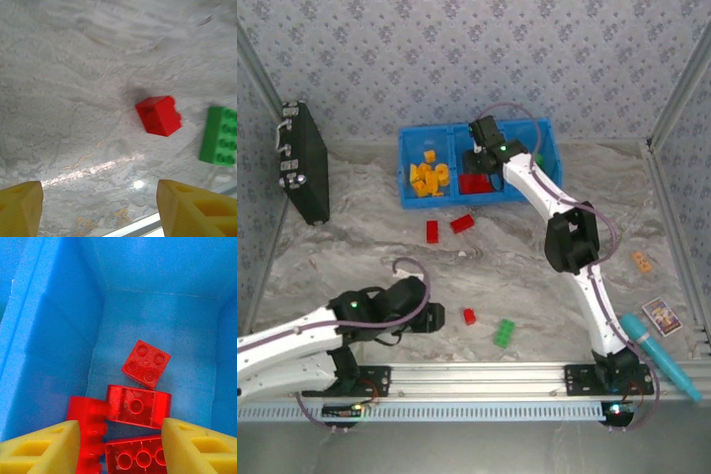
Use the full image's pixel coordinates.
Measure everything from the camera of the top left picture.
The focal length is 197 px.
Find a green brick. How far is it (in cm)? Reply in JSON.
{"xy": [221, 135], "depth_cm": 21.1}
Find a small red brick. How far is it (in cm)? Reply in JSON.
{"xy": [160, 114], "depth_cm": 16.7}
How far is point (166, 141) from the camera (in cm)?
20.8
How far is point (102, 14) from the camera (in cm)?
17.8
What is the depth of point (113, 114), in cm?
18.5
